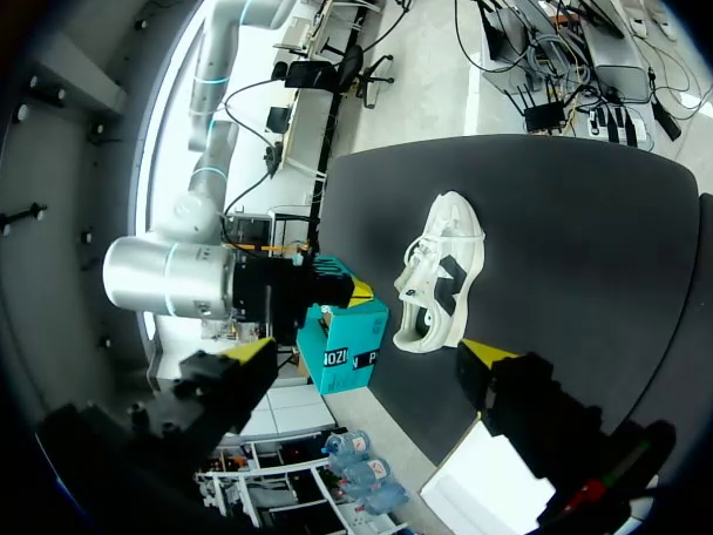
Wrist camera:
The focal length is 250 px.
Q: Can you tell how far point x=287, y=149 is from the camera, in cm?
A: 248.7 cm
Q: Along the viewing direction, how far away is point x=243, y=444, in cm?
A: 212.1 cm
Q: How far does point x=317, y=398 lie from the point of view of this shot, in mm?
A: 3143 mm
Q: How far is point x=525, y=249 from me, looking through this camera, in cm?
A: 30.8 cm
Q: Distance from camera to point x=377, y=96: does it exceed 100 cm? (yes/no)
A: yes
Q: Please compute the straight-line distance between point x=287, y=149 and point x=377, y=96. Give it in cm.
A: 114.5 cm
